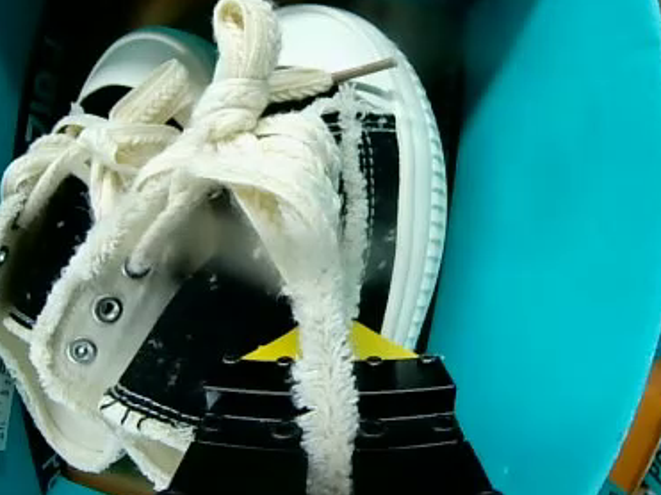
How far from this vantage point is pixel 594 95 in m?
0.092

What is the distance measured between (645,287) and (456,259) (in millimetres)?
107

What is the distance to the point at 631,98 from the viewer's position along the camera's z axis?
0.077 meters

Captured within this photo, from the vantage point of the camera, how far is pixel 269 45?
105mm

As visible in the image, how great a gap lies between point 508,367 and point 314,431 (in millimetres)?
92

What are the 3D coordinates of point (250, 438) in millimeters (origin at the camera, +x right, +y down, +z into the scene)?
(-16, 40, 70)

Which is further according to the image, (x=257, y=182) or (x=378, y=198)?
(x=378, y=198)

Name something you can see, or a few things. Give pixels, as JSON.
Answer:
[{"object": "frayed white strip", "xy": [318, 282]}]

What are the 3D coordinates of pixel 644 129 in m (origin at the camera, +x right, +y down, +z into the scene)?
(0.087, -0.028, 0.073)

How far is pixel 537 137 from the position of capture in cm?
12.3

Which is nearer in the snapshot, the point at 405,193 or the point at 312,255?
the point at 312,255

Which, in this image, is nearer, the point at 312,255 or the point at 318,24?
the point at 312,255

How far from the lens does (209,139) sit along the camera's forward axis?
0.100m

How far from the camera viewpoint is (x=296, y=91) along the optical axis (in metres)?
0.115

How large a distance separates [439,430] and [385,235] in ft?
0.229

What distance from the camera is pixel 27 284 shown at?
12.7cm

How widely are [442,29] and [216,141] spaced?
0.543ft

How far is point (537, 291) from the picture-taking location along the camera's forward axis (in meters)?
0.120
